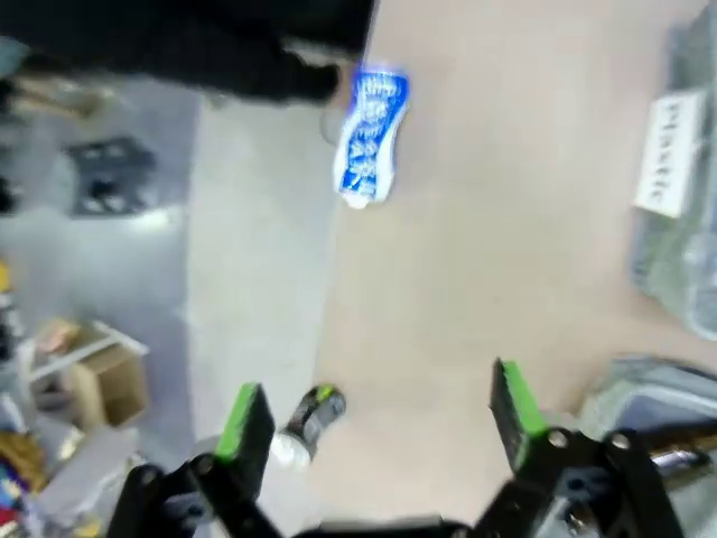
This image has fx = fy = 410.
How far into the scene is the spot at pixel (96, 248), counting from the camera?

The spot at pixel (96, 248) lies at roughly 1.98m from the camera.

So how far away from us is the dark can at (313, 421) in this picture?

The dark can at (313, 421) sits 0.44m from the camera.

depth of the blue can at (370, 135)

From the viewpoint of this photo, the blue can at (370, 135) is 0.37m away.

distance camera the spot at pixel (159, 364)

The distance from the camera to the spot at pixel (159, 364) is 1.95m.

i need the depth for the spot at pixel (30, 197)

The spot at pixel (30, 197) sits 2.23m from the camera.

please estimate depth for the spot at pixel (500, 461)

The camera sees the spot at pixel (500, 461) at a depth of 0.44m.

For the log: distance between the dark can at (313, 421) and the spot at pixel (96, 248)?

The segment joining the dark can at (313, 421) and the spot at pixel (96, 248) has a length of 2.14m.

